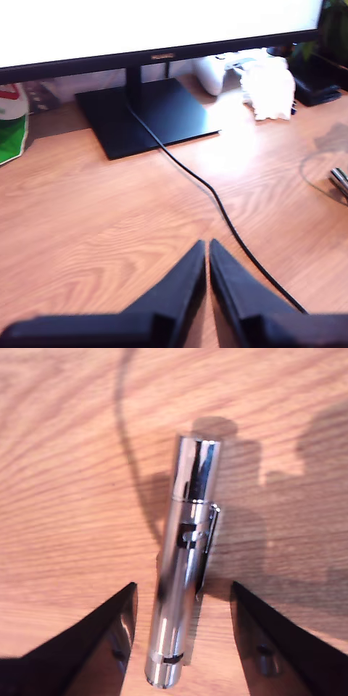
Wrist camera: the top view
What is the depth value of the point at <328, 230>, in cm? 37
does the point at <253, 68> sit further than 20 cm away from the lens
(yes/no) Yes.
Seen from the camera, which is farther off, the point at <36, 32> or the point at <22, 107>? point at <22, 107>
